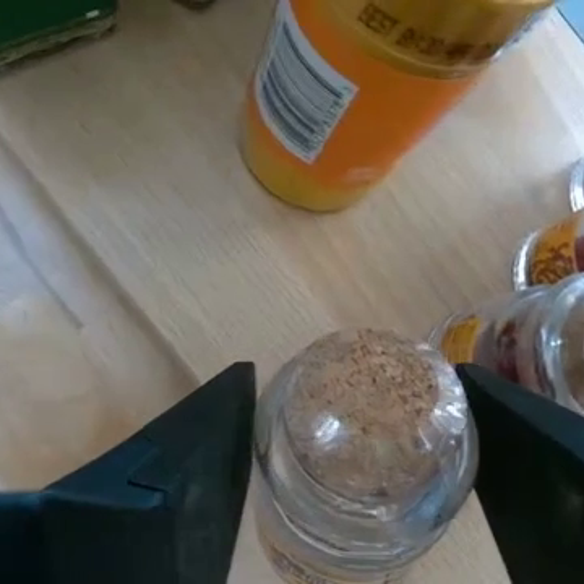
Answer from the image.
[request] To focus on the cork stopper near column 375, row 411 instead of the orange jar, should a photographer set the lens farther or nearer?
[reply] nearer
[request] Someone says the orange jar is nearer to the camera than the cork stopper. Are they right?
[reply] no
[request] If you crop this photo from the bottom edge upward, is the cork stopper the last of the two to be cut away, compared with the orange jar?
[reply] no
